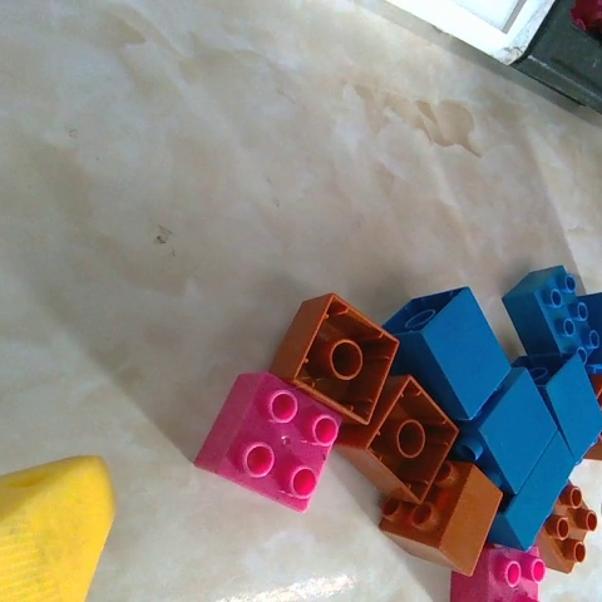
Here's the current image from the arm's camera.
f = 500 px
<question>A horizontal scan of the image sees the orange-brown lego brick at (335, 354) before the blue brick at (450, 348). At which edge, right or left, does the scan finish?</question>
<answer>right</answer>
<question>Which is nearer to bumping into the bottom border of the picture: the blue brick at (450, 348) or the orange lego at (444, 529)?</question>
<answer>the orange lego</answer>
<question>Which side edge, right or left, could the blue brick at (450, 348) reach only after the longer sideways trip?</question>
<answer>left</answer>
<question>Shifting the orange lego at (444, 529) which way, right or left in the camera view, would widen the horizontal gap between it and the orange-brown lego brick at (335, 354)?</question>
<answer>right</answer>
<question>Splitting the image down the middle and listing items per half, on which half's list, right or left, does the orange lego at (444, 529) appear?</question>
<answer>right</answer>
